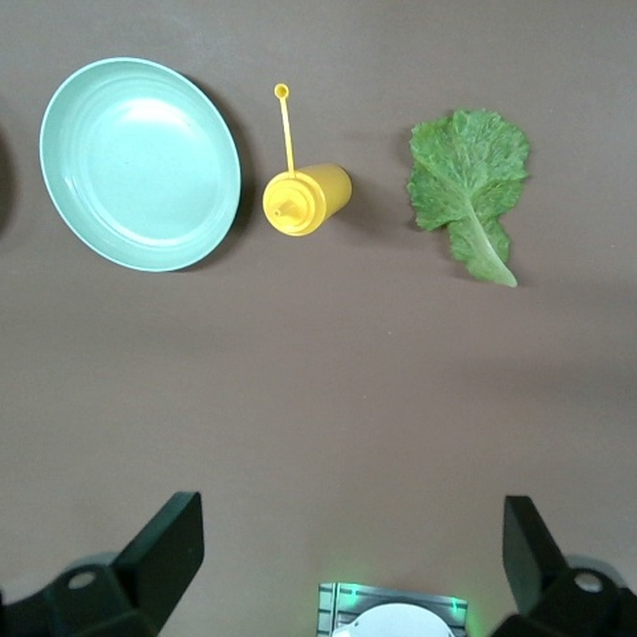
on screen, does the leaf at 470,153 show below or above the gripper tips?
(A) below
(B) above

B

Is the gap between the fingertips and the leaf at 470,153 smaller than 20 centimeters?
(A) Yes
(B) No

B

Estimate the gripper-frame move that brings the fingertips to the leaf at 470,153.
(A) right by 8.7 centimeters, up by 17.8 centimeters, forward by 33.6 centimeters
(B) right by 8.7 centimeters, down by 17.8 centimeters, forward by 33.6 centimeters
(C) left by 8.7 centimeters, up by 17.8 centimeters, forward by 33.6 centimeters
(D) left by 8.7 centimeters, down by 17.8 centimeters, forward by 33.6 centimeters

A

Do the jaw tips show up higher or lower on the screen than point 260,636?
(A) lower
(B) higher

B

